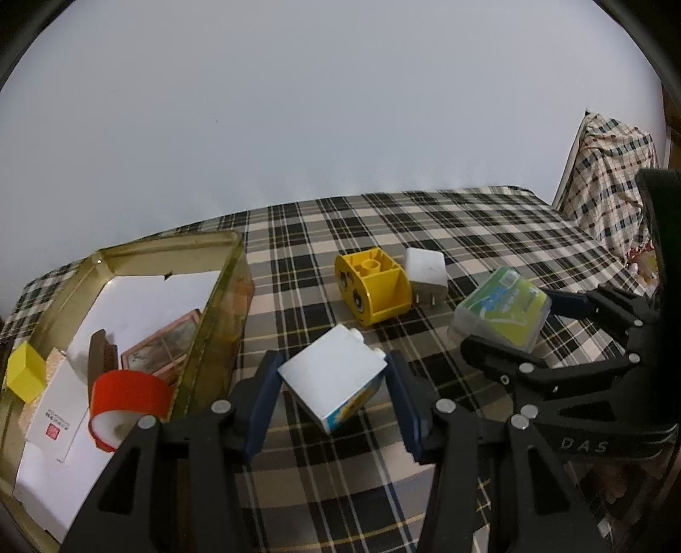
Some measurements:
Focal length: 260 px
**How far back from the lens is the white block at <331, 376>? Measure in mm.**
115 millimetres

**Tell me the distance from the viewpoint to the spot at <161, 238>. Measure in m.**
0.204 metres

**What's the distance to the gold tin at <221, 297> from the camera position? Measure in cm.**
15.3 centimetres

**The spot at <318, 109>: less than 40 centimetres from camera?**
Yes

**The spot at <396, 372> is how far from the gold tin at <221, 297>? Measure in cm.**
11.3 centimetres

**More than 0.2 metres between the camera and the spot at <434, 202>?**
Yes

